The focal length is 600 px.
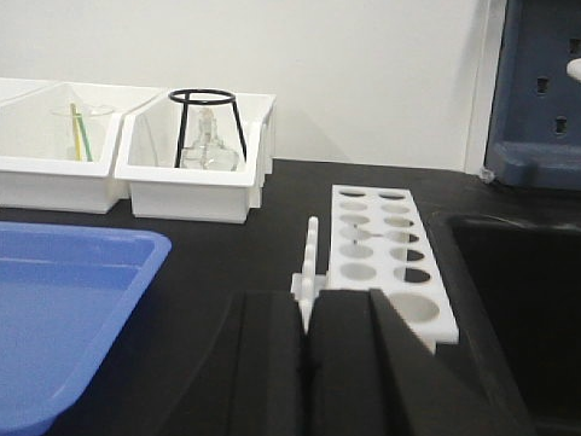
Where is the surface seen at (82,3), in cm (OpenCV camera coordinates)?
(-30.5, -31.7, 86.9)

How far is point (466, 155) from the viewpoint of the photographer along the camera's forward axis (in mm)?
891

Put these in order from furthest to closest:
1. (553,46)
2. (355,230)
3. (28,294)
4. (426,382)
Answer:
(553,46), (28,294), (355,230), (426,382)

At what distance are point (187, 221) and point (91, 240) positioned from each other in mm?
137

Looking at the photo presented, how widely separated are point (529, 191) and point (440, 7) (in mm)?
285

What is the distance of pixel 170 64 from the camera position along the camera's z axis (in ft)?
2.92

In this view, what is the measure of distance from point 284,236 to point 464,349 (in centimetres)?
24.7

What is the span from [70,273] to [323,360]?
498 millimetres

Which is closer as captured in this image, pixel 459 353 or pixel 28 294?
pixel 459 353

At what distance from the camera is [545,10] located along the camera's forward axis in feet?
2.57

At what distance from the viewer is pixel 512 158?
0.79 metres

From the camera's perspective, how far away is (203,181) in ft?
2.10

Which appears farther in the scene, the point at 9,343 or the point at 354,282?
the point at 9,343

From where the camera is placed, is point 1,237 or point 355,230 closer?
point 355,230

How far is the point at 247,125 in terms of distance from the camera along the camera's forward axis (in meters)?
0.82

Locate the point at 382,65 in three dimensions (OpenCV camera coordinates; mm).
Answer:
(135, -223, 860)

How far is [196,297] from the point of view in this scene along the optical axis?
0.52 m

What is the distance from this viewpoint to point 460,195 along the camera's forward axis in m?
0.80

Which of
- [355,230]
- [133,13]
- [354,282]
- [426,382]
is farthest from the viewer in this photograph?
[133,13]

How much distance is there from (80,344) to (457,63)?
0.64 m

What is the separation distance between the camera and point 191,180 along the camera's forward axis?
0.64m

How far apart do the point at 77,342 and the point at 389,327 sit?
39.8 cm

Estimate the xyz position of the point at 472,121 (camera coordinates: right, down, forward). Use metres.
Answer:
(0.269, -0.143, 0.869)
